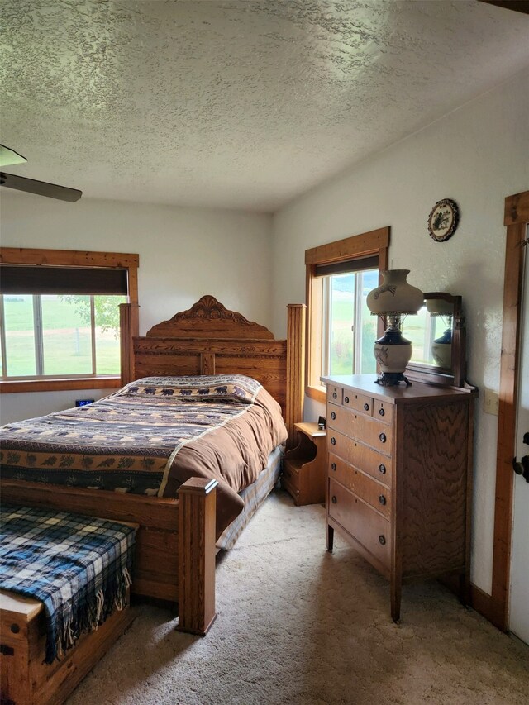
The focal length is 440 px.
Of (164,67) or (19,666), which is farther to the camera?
(164,67)

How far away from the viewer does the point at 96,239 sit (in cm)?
435

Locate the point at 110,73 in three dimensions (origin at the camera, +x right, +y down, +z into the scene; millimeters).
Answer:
(-680, -1229, 1958)

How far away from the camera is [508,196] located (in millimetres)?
2002

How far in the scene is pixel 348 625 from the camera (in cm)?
204

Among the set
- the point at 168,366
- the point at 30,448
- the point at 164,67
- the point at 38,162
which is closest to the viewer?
the point at 164,67

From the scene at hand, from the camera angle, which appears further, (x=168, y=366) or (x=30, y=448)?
(x=168, y=366)

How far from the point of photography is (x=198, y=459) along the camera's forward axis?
7.38 ft

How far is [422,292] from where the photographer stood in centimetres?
239

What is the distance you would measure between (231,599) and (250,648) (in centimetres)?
34

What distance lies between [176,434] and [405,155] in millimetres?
2156

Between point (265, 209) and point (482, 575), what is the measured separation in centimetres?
369

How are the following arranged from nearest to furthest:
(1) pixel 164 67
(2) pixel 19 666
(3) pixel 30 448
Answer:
(2) pixel 19 666 < (1) pixel 164 67 < (3) pixel 30 448

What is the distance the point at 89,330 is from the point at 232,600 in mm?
3187

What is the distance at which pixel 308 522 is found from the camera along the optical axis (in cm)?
305

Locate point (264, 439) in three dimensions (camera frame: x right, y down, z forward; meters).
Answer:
(0.00, 0.62, 3.15)

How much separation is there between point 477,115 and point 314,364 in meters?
2.40

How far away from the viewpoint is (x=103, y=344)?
4582 mm

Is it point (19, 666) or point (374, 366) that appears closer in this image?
point (19, 666)

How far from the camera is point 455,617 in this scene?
213 cm

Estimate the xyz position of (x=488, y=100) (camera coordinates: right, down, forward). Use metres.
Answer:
(1.05, -1.19, 2.09)

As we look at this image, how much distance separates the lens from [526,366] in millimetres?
1938

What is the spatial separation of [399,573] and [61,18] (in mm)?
2642
